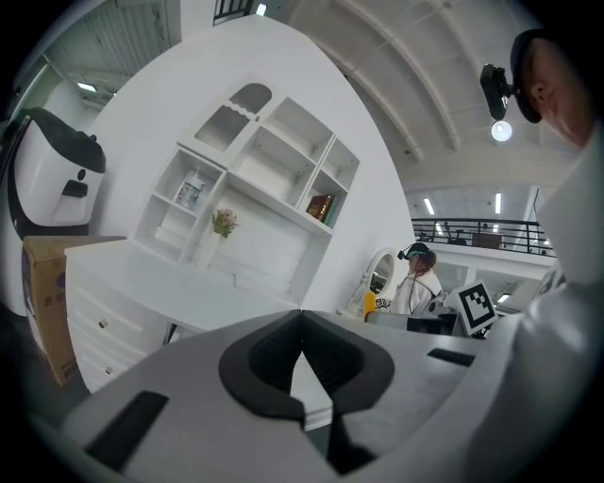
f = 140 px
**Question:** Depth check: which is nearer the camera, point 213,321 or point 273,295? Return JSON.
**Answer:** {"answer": "point 213,321"}

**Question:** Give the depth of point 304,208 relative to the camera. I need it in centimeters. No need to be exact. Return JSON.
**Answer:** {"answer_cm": 100}

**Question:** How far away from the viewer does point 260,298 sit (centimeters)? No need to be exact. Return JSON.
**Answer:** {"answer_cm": 69}

